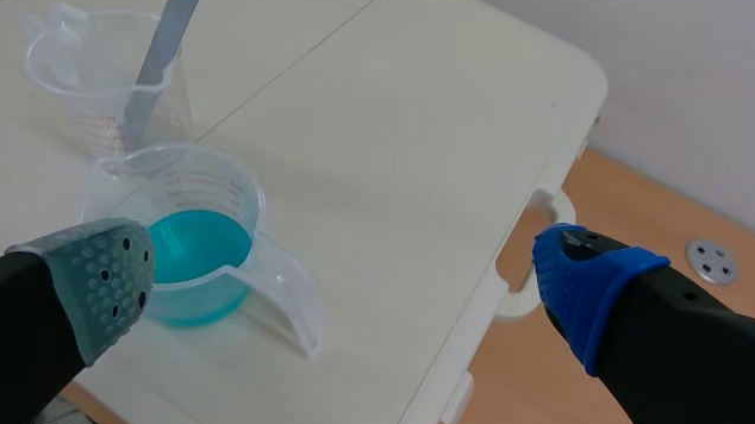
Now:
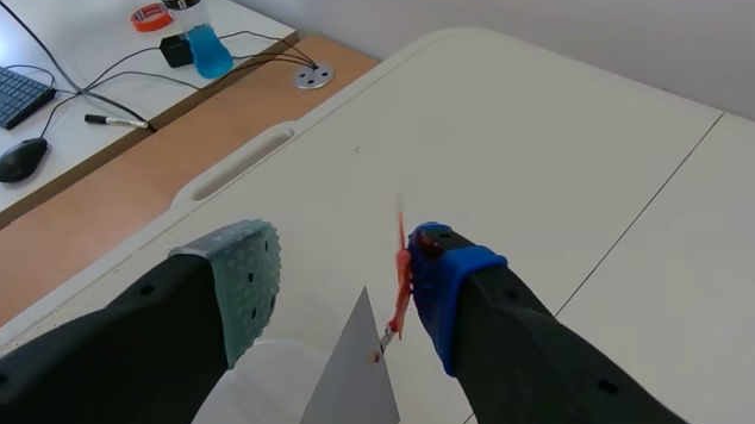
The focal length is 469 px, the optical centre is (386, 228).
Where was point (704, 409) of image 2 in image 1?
[372, 98]
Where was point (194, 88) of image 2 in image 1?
out of view
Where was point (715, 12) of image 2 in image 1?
out of view
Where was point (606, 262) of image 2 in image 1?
[331, 37]
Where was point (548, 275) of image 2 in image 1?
[296, 42]
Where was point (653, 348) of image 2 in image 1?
[351, 74]
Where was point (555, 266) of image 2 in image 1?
[300, 37]
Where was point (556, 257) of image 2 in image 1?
[302, 33]
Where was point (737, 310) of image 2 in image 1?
[397, 59]
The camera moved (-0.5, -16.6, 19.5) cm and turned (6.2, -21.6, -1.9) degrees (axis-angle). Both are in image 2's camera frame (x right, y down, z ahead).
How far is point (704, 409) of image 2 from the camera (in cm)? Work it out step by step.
In image 1: (372, 98)
Lens distortion: small
Corrected for the turn = (372, 98) rotated by (-6.2, 21.6, 1.9) degrees = (558, 148)
Shift in y = 148 - 409 = -261 px
Pixels from centre = 148 - 228 = -80 px
Depth = (focal length * move down - pixels from centre * move ahead) / shift = (469 * (-16.6) - (-80) * 19.5) / (-261) = (-7785.4 - (-1560)) / (-261) = -6225.4 / (-261) = 23.9 cm
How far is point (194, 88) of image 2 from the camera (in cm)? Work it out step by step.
In image 1: out of view, so can't triangulate
Depth by eye ≈ 85.8 cm
